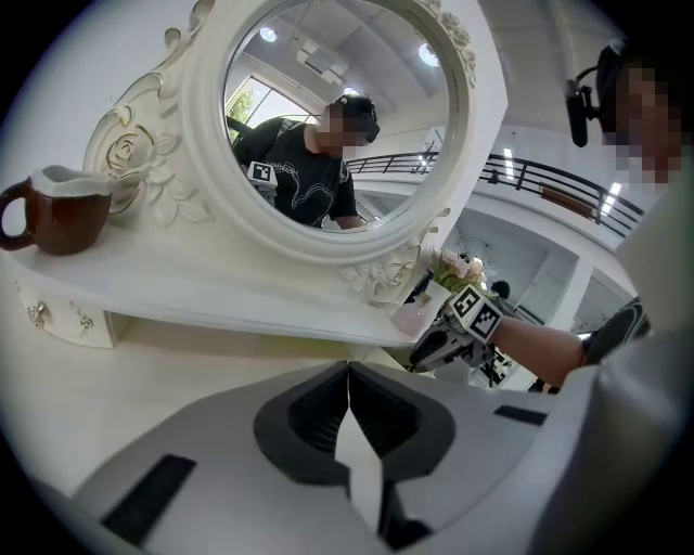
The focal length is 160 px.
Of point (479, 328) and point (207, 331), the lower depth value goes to point (207, 331).
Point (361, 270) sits 341 mm from the camera.
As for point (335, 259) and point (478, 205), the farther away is point (478, 205).
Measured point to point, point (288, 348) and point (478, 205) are 2879 mm apart.
